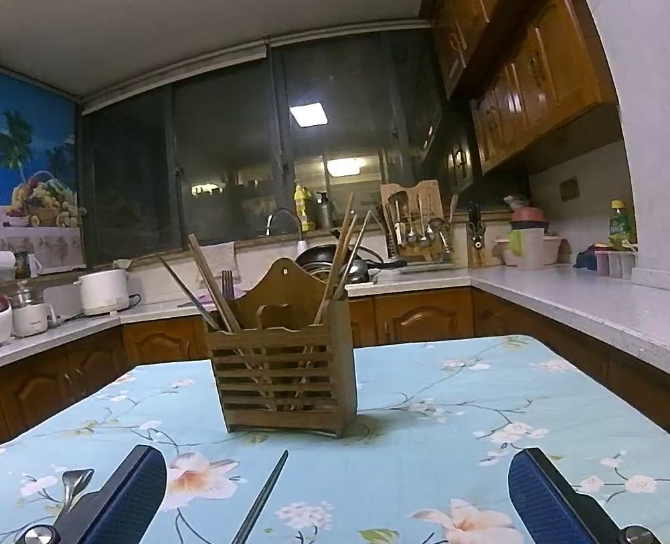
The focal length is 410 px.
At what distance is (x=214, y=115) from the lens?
2234 millimetres

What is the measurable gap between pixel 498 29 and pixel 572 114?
0.48 meters

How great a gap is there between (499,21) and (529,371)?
122.0 cm

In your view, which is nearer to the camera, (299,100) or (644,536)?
(644,536)

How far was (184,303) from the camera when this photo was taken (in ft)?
5.42

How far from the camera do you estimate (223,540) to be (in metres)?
0.23

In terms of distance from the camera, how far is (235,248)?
2058mm

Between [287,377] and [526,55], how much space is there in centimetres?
133.6

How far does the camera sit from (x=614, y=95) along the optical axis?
0.79 metres

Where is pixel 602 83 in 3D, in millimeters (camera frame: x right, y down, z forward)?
(660, -498, 795)

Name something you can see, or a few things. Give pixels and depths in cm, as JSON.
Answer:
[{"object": "slatted wooden holder", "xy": [282, 372], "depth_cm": 40.6}]

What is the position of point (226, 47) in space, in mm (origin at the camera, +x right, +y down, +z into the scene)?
(-638, -1374, 2168)

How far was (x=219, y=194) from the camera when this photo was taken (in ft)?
7.34

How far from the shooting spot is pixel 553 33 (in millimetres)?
930

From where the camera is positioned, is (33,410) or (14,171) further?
(14,171)

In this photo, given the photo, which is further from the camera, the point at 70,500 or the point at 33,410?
the point at 33,410

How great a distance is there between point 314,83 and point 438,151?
790mm

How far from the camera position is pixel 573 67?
2.910 feet
